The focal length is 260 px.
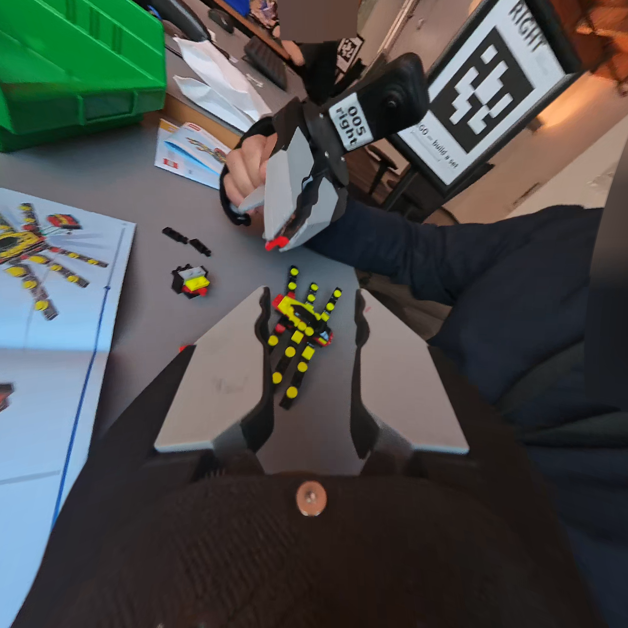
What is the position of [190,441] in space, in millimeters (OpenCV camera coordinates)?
(-30, 30, 63)

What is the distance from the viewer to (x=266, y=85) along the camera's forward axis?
761mm

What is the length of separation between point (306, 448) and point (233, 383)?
13.6 centimetres

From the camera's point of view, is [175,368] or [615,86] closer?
[175,368]

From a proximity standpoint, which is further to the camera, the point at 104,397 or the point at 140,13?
the point at 140,13

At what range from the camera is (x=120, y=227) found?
0.719 feet

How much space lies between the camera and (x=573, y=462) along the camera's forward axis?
8.02 inches

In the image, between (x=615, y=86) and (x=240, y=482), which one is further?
(x=615, y=86)

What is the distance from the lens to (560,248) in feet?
0.95

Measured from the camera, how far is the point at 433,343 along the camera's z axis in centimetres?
35.9

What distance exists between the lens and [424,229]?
416 mm

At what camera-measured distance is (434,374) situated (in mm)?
81

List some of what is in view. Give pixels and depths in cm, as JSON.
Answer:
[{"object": "open instruction booklet", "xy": [51, 305], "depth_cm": 14.7}, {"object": "green bin", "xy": [75, 68], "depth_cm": 31.0}]

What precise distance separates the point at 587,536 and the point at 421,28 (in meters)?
7.29

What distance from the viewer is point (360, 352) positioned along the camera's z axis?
0.301 ft

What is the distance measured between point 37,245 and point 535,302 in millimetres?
423

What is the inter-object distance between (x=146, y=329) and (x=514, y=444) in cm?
20.2

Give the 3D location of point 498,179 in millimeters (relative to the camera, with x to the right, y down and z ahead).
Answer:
(2932, -2147, 4192)
